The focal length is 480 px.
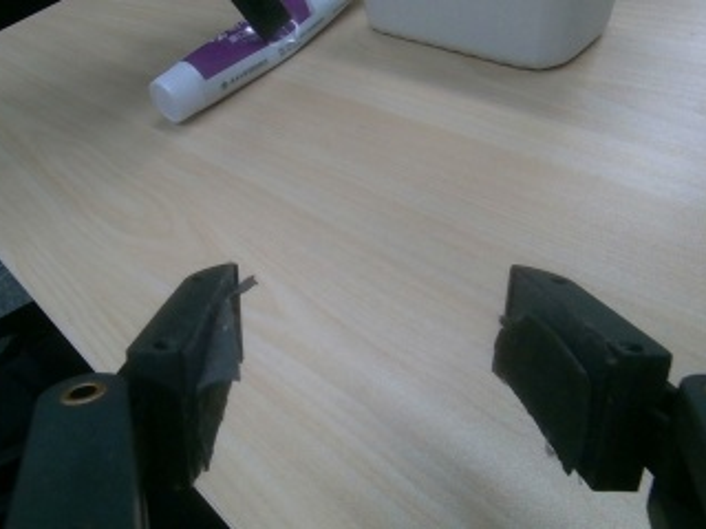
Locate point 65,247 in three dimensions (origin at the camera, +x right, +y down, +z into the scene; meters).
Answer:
(-0.145, -0.008, 0.233)

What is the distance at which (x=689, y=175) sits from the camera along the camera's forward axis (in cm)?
20.4

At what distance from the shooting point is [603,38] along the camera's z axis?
0.28m

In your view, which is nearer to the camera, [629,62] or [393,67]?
[629,62]

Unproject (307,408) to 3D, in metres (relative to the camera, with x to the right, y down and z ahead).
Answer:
(-0.016, 0.049, 0.162)

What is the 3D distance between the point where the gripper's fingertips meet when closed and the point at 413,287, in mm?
78

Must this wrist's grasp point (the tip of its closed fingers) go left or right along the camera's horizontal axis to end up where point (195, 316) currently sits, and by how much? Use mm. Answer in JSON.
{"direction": "left", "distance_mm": 29}

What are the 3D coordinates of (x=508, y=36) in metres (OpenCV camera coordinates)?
(0.082, -0.121, 0.257)

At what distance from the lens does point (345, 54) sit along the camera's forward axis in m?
0.31

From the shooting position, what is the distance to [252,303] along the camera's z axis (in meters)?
0.19

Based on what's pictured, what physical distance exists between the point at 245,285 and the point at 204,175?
0.292 feet

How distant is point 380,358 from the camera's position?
0.558 feet

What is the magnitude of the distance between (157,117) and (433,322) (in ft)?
0.75

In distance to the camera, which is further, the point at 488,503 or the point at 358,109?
the point at 358,109

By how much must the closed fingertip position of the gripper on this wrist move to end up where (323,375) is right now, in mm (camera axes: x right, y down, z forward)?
(-13, 31, 56)

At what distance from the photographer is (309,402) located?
0.534 ft

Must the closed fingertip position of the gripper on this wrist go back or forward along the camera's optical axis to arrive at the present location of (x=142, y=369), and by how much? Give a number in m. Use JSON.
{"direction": "back", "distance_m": 0.045}

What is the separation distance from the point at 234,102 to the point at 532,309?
254mm

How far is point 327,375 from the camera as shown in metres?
0.17

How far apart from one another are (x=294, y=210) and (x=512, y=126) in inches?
4.54

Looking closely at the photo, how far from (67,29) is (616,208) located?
468mm

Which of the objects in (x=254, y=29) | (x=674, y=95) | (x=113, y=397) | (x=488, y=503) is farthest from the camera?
(x=254, y=29)

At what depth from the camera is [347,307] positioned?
0.609 feet

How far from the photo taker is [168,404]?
6.8cm

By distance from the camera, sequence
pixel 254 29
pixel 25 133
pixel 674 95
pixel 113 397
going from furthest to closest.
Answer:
1. pixel 25 133
2. pixel 254 29
3. pixel 674 95
4. pixel 113 397

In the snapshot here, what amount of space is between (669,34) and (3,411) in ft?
1.48

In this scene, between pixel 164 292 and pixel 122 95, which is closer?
pixel 164 292
